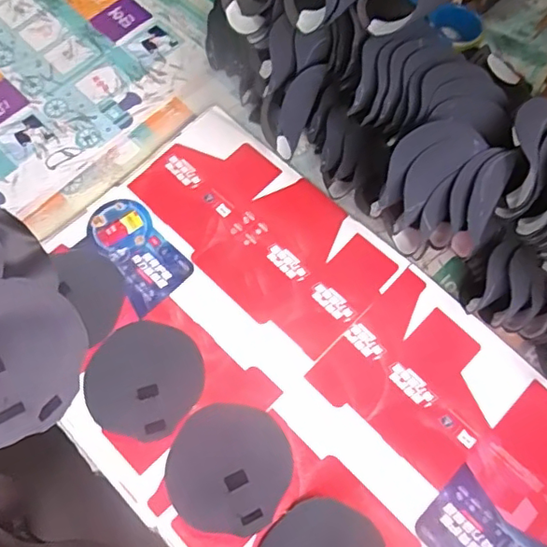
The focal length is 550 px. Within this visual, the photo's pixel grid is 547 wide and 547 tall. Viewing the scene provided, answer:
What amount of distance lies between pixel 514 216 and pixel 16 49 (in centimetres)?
85.4

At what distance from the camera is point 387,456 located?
682 millimetres

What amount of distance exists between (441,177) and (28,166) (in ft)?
2.02

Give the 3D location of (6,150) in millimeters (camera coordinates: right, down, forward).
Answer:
(-418, -192, 866)

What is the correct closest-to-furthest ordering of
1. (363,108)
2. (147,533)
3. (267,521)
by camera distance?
(267,521)
(363,108)
(147,533)

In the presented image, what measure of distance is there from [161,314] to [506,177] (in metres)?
0.47

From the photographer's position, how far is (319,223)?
80.5 centimetres

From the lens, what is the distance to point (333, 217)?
807 millimetres

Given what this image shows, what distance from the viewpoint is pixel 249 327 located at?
748 millimetres

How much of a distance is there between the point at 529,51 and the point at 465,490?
75.8 centimetres

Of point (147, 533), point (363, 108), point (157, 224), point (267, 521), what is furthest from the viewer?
point (147, 533)

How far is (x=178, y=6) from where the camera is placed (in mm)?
1006

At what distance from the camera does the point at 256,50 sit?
2.616 ft

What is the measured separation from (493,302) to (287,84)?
39.7 centimetres

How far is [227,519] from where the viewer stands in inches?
25.46

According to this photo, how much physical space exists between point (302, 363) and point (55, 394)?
0.32m

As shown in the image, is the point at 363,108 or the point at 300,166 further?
the point at 300,166

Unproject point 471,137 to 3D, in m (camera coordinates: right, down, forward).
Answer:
(0.228, -0.156, 0.636)

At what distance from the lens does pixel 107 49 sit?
3.127 ft

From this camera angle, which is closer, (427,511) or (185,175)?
(427,511)

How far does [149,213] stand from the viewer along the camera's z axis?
807 millimetres

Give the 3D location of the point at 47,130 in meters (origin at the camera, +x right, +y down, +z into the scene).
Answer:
(-0.361, -0.229, 0.883)

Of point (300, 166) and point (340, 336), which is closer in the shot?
point (340, 336)
